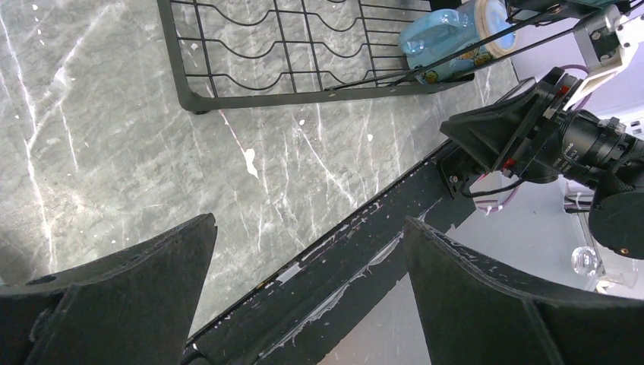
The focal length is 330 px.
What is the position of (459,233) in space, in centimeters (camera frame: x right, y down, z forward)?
(22.9, 8.1, 53.8)

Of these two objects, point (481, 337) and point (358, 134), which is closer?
point (481, 337)

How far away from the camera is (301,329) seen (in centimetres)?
37.8

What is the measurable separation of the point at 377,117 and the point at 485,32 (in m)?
0.17

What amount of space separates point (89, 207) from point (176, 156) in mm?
86

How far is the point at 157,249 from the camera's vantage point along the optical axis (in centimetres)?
9.9

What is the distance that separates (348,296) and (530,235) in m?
0.46

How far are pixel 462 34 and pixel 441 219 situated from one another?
0.27m

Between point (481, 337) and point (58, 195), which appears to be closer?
point (481, 337)

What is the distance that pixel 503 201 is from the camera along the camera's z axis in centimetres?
60.9

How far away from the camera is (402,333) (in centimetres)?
46.1

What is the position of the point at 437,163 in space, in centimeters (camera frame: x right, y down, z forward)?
(18.6, -3.4, 52.1)

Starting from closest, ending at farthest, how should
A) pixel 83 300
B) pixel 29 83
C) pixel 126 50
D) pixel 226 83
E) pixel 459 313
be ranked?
1. pixel 83 300
2. pixel 459 313
3. pixel 29 83
4. pixel 126 50
5. pixel 226 83

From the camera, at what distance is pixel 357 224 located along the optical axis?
1.426 feet

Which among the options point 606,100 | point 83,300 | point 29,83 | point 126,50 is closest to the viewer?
point 83,300

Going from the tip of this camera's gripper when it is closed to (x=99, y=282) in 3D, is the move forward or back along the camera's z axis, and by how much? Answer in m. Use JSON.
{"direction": "back", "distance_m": 0.075}

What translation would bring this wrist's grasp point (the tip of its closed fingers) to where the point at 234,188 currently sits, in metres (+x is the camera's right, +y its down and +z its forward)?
(-0.087, -0.014, 0.204)

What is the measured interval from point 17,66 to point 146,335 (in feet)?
0.98

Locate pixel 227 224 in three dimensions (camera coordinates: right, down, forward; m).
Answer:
(-0.099, 0.042, 0.347)

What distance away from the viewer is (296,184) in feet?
1.29

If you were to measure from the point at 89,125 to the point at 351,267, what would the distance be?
12.65 inches

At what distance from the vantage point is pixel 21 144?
0.27 m

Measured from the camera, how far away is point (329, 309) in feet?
1.31

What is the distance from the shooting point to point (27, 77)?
0.884 feet

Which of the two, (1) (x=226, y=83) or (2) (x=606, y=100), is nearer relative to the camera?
(1) (x=226, y=83)

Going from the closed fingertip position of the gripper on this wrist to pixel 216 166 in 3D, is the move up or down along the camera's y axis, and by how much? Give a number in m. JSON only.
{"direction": "up", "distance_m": 0.037}

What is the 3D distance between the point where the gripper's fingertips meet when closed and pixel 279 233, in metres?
0.23
